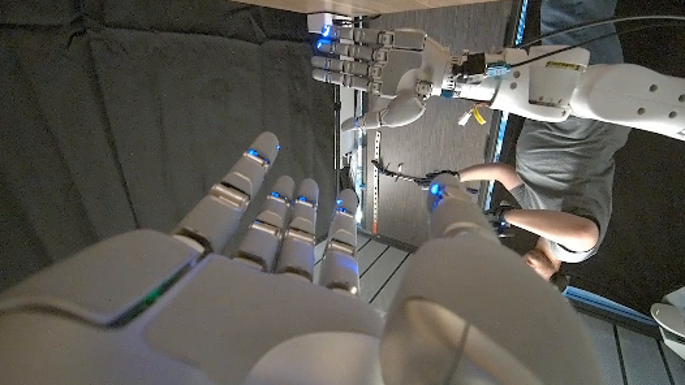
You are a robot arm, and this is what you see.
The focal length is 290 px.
which is nearer, pixel (673, 44) or pixel (486, 161) pixel (673, 44)
which is nearer, pixel (412, 193) or pixel (594, 152) pixel (594, 152)
which is nearer, pixel (395, 247) or pixel (317, 112) pixel (317, 112)
Find the distance between pixel (663, 260) and the camera. Measure in metres. 1.61m
Say how far pixel (663, 260) is from pixel (486, 161). Measure in metres. 1.08m
